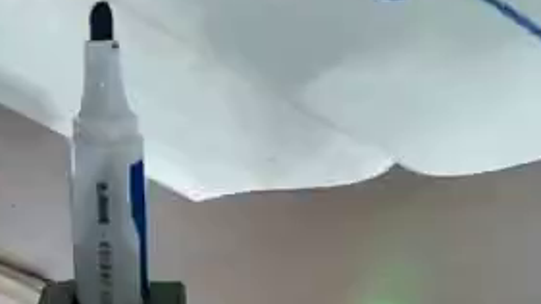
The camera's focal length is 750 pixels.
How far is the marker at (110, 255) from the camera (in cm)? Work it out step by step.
True size ≈ 1.3 cm
Edges: (74, 256), (145, 255)
Size in pixels = √((145 − 74)² + (256 − 255)²) = 71 px
Depth = focal length × true size / size in pixels = 750 × 1.3 / 71 = 13.7 cm
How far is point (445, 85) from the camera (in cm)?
21.0
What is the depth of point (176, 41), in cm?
23.5
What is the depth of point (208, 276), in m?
0.553
